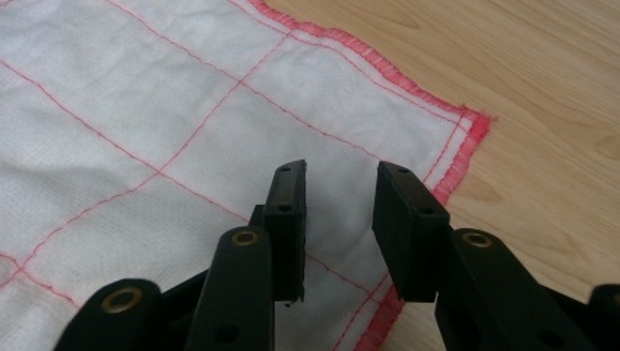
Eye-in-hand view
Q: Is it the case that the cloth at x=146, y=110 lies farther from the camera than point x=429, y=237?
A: yes
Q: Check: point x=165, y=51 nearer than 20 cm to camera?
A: yes
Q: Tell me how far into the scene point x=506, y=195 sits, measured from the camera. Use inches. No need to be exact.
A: Point x=506, y=195 sits about 5 in away.
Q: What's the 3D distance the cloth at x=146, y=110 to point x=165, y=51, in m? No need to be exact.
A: Around 0.03 m, point to point.
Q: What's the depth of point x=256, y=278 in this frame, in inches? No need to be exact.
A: Roughly 2 in from the viewpoint.
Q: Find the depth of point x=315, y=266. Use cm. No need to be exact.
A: I'd estimate 11 cm.
